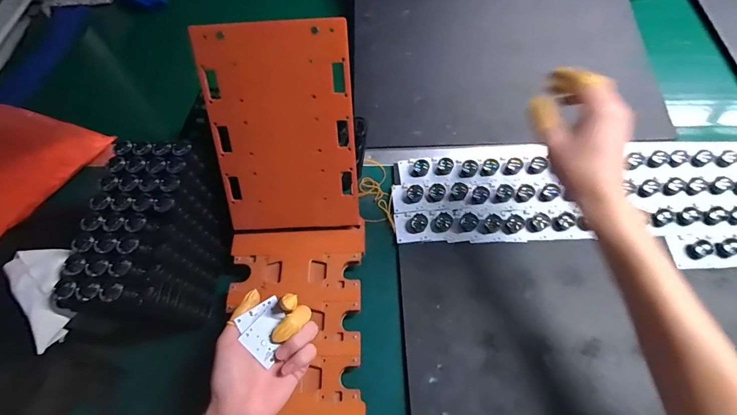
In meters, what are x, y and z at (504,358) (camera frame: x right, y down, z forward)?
(0.157, 0.173, 0.422)

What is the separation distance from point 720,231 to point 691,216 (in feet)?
0.130

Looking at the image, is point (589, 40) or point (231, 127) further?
point (589, 40)

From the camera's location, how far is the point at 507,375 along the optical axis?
1.357 feet

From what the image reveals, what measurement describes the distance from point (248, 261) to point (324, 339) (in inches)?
5.45

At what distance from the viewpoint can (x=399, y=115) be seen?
58.1cm

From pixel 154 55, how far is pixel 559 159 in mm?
880

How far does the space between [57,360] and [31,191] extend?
0.247 metres

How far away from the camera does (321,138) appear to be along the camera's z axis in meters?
0.420

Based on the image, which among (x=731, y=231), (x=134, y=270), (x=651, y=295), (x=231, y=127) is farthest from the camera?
(x=731, y=231)

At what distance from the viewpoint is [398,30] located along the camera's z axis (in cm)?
65.0

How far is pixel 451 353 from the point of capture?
1.407 ft

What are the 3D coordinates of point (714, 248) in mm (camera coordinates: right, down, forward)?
(429, 51, 456)

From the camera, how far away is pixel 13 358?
414 mm

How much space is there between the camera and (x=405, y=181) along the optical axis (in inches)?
21.04

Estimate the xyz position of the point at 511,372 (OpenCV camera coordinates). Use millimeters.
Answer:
(162, 186, 415)

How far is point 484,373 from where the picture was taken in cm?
41.7

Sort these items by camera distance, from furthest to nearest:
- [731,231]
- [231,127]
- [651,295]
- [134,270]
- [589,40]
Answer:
[589,40] → [731,231] → [231,127] → [134,270] → [651,295]

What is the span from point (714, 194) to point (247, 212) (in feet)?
2.048

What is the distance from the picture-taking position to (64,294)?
0.347 m

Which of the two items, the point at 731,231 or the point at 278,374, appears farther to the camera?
the point at 731,231

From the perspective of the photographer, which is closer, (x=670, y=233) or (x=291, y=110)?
(x=291, y=110)

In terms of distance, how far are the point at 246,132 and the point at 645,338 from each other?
1.440 ft
